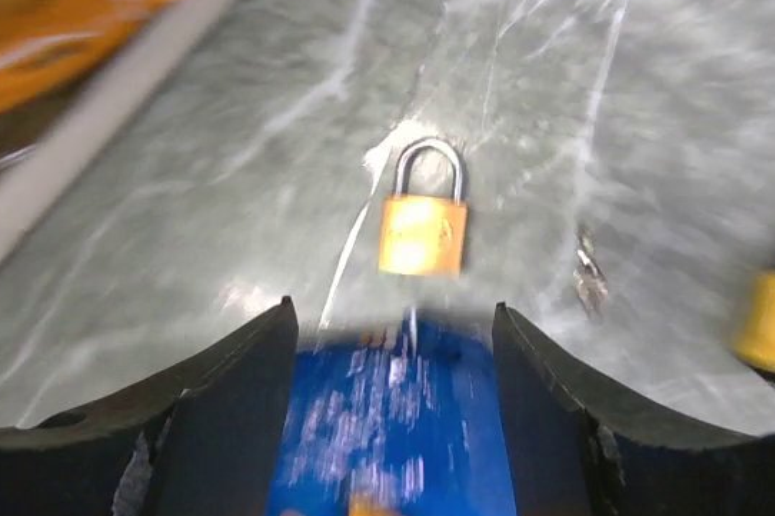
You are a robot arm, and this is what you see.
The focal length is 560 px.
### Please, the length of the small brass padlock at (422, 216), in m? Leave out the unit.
0.062

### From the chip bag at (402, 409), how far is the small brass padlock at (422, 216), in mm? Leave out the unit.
81

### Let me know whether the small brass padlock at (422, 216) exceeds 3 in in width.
no

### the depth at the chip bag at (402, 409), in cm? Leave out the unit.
22.5

